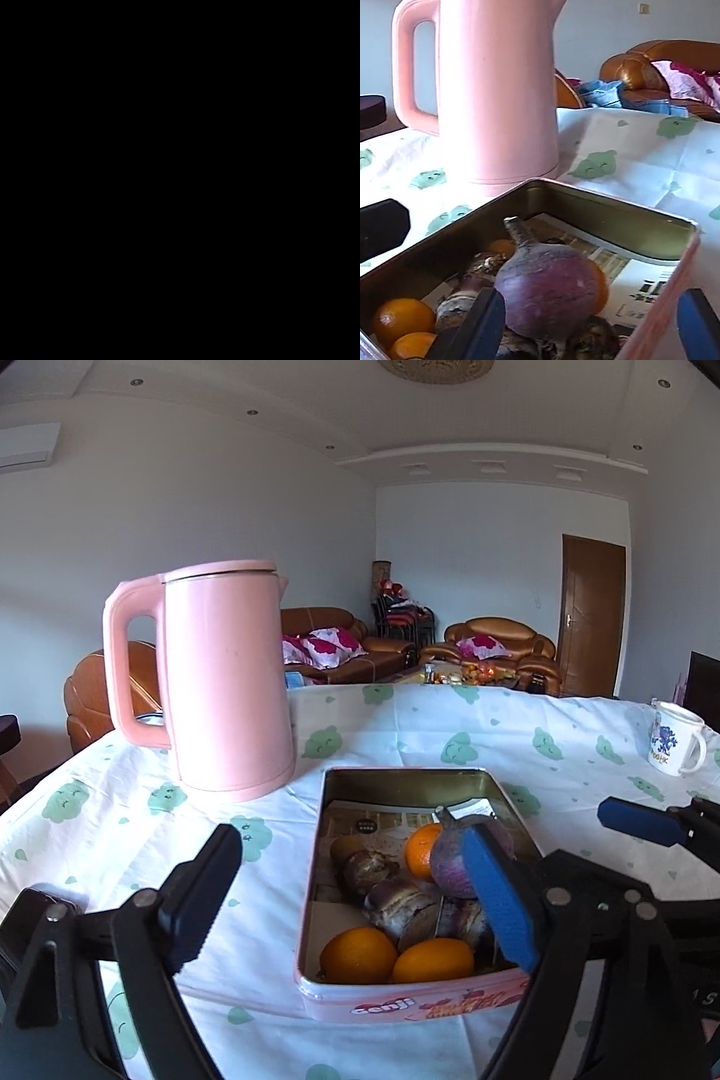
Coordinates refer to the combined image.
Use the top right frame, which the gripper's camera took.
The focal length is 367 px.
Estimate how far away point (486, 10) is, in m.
0.305
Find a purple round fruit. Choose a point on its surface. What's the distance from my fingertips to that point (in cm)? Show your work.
Where the fingertips would meet: pixel (592, 301), depth ≈ 12.9 cm
Purple round fruit: pixel (547, 290), depth ≈ 15.9 cm
Forward = object depth − fingertip depth = 15.9 − 12.9 = 3.0 cm
Right of the fingertips ≈ -2.0 cm
Down from the fingertips ≈ 0.3 cm
Distance = √(forward² + right² + down²) = √(3.0² + (-2.0)² + 0.3²) = 3.6 cm
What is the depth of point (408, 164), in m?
0.437
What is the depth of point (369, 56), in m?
1.912
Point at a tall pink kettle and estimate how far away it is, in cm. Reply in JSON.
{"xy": [496, 88], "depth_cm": 34.2}
